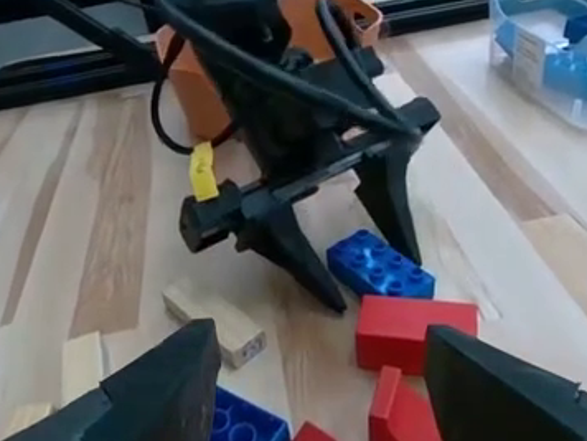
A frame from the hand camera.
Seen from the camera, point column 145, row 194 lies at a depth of 0.464 metres.
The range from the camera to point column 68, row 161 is 0.531 metres.
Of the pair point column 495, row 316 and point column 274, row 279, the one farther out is point column 274, row 279.
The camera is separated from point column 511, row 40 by 0.514 metres.
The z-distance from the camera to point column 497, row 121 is 0.486 metres.
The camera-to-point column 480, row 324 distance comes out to 0.310 metres.
